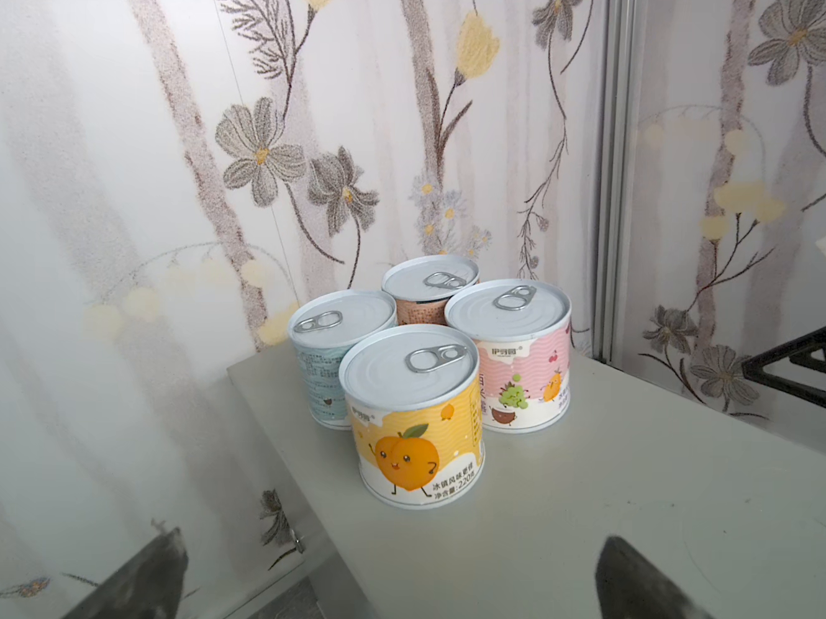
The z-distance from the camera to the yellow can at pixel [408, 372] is twenty-two centimetres.
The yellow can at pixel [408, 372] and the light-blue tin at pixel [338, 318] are eight centimetres apart.
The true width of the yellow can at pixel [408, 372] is six centimetres.
